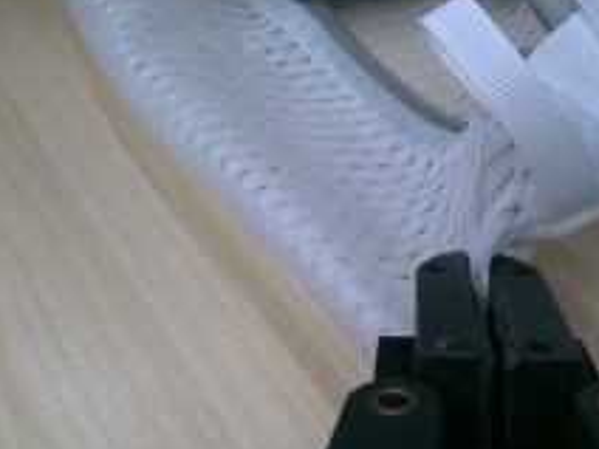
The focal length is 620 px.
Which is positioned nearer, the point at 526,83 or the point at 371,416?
the point at 371,416

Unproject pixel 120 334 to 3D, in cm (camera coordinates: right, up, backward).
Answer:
(-4.4, -2.8, -16.4)

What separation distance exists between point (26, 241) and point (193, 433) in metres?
0.077

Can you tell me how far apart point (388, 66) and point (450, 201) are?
0.201ft

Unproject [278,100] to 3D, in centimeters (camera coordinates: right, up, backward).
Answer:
(-0.5, 3.5, -18.2)

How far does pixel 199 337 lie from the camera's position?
0.518 feet

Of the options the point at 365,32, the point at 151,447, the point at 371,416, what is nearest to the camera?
the point at 371,416

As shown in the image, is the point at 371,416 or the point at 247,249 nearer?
the point at 371,416

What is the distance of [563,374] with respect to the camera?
6.8 centimetres

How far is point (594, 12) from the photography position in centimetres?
11.0

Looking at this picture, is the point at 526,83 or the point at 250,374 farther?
the point at 250,374

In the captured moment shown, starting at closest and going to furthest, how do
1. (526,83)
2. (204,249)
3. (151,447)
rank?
1. (526,83)
2. (151,447)
3. (204,249)

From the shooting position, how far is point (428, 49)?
184mm

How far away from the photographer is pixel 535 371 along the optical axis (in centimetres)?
6.8

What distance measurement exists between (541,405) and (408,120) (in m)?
0.115

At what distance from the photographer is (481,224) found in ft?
0.365

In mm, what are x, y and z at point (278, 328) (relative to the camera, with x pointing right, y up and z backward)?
(-5, -26, -153)

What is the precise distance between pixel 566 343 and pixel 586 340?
72mm

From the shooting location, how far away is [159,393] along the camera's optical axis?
0.154 meters

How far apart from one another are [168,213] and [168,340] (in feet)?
0.122

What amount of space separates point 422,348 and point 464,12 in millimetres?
57

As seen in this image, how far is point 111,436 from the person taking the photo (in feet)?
0.498

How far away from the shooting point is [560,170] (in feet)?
0.310
